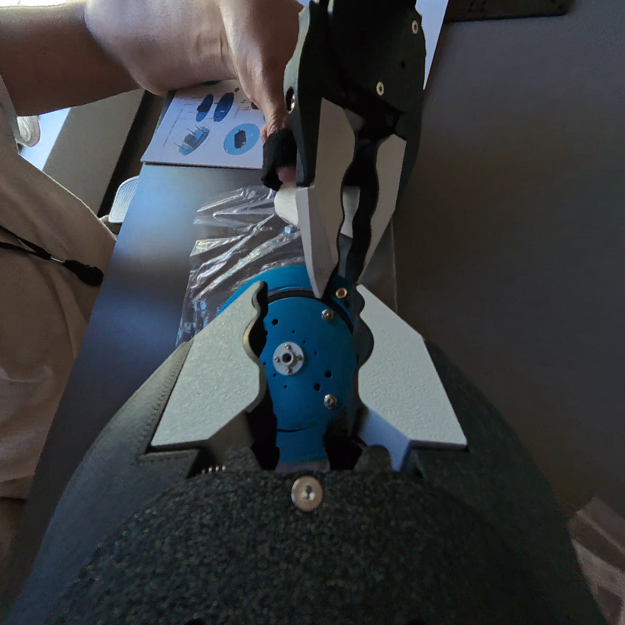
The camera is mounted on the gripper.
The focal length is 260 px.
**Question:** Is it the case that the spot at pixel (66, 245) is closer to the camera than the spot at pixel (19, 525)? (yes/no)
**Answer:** no

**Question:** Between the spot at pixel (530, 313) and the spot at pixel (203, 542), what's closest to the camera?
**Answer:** the spot at pixel (203, 542)

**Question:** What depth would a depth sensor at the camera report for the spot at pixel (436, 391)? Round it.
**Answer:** 7 centimeters

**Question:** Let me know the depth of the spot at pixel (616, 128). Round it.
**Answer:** 17 centimeters

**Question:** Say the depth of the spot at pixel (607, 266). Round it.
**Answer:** 15 centimeters

